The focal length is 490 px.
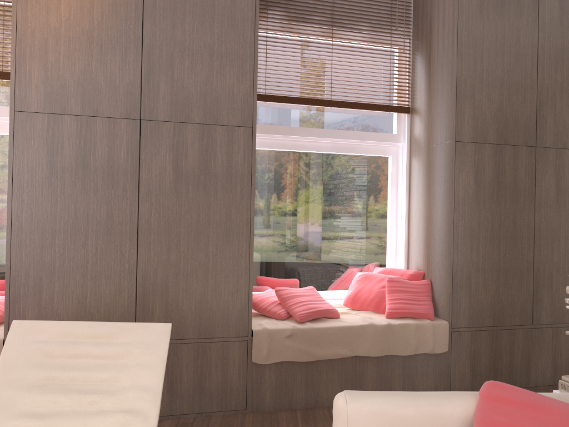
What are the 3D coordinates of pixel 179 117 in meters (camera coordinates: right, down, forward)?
(-0.64, -0.58, 2.99)

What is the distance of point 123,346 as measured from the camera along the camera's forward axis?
2.13 m

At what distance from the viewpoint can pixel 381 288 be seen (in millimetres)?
3709

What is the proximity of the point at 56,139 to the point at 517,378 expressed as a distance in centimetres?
351

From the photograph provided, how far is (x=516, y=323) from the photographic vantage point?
3606 millimetres

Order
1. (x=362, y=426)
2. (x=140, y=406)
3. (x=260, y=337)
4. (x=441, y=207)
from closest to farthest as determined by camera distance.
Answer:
(x=362, y=426) < (x=140, y=406) < (x=260, y=337) < (x=441, y=207)

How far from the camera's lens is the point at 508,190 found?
141 inches

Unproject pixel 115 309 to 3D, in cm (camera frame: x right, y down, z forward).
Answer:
(-99, 56, 290)

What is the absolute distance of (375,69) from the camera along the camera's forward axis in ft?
12.9

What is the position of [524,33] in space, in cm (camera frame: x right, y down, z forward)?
(176, -133, 362)

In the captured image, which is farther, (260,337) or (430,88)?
(430,88)

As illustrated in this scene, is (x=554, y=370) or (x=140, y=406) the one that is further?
(x=554, y=370)

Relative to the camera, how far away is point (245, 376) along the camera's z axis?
3.10m

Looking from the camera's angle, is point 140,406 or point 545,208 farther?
point 545,208

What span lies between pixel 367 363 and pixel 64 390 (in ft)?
6.43

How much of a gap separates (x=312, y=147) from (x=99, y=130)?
5.52 feet

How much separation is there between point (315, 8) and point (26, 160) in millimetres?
2373

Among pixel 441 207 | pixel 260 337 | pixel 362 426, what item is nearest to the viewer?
pixel 362 426

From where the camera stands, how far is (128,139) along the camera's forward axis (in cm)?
292

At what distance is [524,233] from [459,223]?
552 millimetres

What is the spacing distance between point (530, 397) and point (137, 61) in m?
2.63

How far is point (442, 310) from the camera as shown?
355 centimetres

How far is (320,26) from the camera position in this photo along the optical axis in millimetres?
3857
